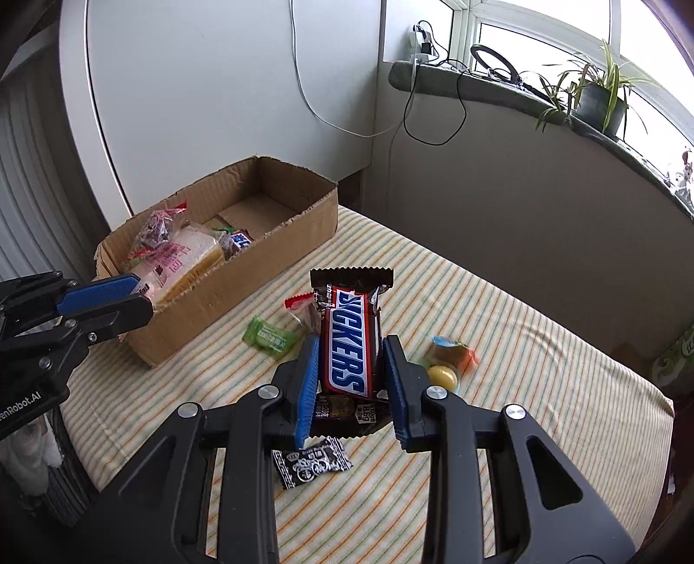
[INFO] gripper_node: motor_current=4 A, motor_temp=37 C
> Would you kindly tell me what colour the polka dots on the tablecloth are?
The tablecloth has stripes, not polka dots.
> From this vantage point, how far off is point x=437, y=74, in millimeters?
458 mm
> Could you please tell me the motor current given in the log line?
The motor current is 4 A.
> closer one? the yellow sweet at pixel x=443, y=375 / the green candy at pixel x=269, y=339
The yellow sweet
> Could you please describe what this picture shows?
A robot gripper holds a Snickers bar above a cloth-covered table with several small wrapped items and a cardboard box of packaged food.
> Camera-to-box at pixel x=225, y=290 range, in millimeters?
212 mm
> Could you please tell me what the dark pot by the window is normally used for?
Growing a plant
> point x=488, y=371 vs the black packet at pixel x=310, y=467, which is further away
Point x=488, y=371
